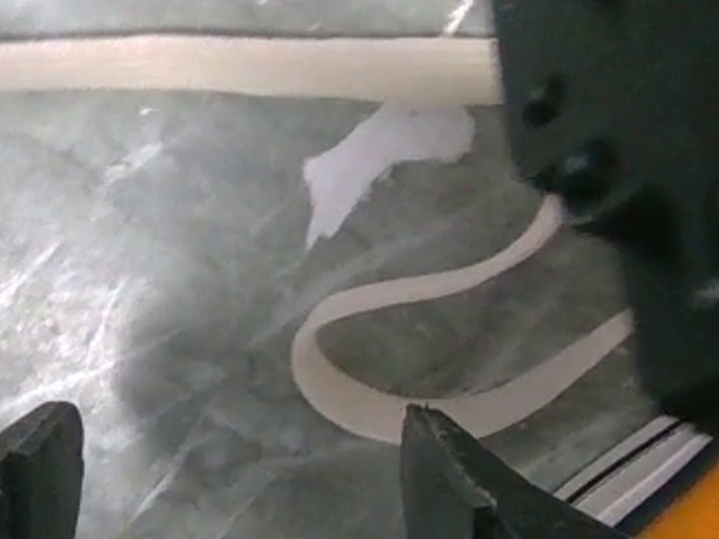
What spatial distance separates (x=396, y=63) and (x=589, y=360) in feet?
0.194

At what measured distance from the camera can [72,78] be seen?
0.520 ft

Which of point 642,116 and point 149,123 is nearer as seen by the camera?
point 642,116

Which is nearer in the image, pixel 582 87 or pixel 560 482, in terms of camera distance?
pixel 582 87

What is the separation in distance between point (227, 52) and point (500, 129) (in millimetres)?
46

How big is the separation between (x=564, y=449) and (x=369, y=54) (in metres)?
0.075

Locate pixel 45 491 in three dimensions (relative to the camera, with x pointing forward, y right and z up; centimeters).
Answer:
(11.9, -4.0, -2.8)

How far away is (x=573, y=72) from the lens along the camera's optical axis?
6.2cm

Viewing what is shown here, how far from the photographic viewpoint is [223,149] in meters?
0.161

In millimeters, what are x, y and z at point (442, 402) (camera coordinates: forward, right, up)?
(167, 14, -23)

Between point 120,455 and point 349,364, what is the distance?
0.044 meters

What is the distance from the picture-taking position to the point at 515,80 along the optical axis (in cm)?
6.8

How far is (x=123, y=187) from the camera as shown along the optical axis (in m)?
0.161

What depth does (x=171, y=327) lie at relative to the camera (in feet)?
0.541

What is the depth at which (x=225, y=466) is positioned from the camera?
168mm

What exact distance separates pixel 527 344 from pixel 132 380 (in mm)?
68

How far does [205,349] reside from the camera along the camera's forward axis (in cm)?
16.5

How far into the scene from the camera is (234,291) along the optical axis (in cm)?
16.4

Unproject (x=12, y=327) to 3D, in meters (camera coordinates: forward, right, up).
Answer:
(0.165, -0.061, -0.010)

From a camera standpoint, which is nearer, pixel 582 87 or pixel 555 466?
pixel 582 87

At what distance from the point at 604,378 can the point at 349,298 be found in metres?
0.045
